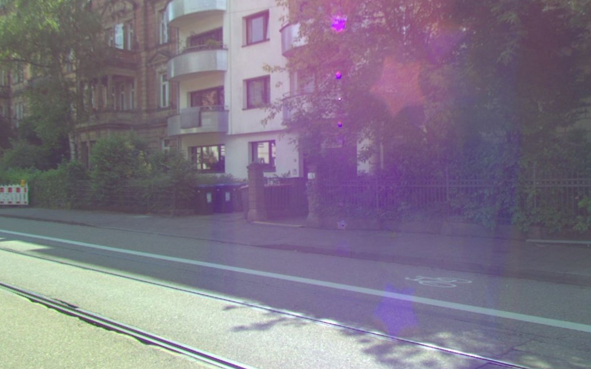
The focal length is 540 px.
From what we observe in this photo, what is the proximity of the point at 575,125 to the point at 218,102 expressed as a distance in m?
20.0

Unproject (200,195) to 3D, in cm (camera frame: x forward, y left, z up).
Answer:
(2022, 344, -39)

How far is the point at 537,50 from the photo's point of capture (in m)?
9.52

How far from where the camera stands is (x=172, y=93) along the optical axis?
100 ft

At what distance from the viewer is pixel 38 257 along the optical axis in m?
10.8

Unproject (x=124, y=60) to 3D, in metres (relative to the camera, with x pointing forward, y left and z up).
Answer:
(32.63, 10.00, 7.09)

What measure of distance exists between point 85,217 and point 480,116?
51.5 ft

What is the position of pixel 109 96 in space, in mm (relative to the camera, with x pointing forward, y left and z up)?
(31870, 10569, 4900)

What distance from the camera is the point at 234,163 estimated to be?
87.3ft

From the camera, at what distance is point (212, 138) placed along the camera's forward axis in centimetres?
2782

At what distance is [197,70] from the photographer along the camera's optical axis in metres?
26.7

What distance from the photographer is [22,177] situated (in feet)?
101

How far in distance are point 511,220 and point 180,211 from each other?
1260 centimetres

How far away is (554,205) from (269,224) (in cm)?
804

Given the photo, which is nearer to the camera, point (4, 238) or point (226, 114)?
point (4, 238)

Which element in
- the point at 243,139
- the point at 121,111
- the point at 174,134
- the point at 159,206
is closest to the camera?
the point at 159,206

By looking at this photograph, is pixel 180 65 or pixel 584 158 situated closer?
pixel 584 158

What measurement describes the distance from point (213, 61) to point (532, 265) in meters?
20.7

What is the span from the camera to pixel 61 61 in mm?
31042

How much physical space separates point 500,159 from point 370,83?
318cm

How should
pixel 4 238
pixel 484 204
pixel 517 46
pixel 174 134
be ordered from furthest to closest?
pixel 174 134
pixel 4 238
pixel 484 204
pixel 517 46

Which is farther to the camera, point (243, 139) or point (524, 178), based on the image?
point (243, 139)

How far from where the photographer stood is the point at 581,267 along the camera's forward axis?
7.84 m
